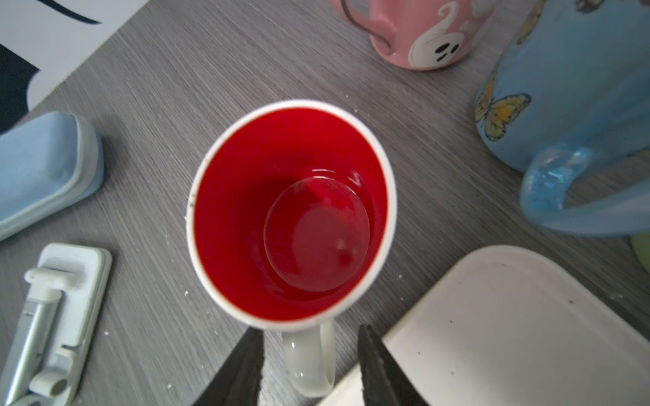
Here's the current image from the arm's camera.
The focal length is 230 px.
Question: Suppose someone rolled the pink ghost-print mug at (423,32) directly at the blue butterfly mug at (563,105). Would it head toward the left or right of the photo?
Answer: Right

Question: Rebuilding this photo as paper cutout layers, should the pink ghost-print mug at (423,32) be placed behind the blue butterfly mug at (563,105)?
Answer: Yes

Question: Is `depth(the pink ghost-print mug at (423,32)) - depth(the blue butterfly mug at (563,105))` positive or negative?
Answer: Positive

Question: To keep the pink ghost-print mug at (423,32) from colliding with the blue butterfly mug at (563,105), which sideways direction in the image should it not be moved, left or right?
Answer: Right

